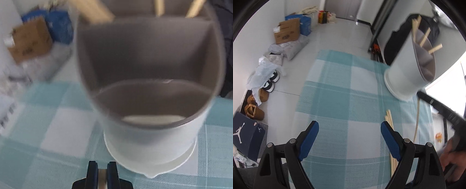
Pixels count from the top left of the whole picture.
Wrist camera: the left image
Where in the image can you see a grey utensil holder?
(153, 130)

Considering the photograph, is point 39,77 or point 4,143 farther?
point 39,77

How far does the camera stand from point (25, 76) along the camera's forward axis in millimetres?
997

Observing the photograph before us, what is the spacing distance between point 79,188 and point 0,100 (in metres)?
0.900

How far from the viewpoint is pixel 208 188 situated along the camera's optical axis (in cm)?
15.0

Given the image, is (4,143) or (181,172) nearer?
(181,172)

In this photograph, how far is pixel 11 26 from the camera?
990mm

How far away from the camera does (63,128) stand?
23.6 cm

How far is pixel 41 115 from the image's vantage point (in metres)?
0.261

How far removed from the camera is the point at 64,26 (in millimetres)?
1226

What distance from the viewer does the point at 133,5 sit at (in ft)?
0.500

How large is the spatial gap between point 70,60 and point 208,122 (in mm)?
1079

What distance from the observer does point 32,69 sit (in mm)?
938

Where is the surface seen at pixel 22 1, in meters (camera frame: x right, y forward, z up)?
(-0.734, 1.070, 0.806)

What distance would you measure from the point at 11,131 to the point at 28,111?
0.159 feet

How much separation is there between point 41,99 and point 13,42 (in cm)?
88.9

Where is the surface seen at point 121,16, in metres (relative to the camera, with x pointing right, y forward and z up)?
(0.006, 0.159, 0.081)

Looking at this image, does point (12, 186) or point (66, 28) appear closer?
point (12, 186)
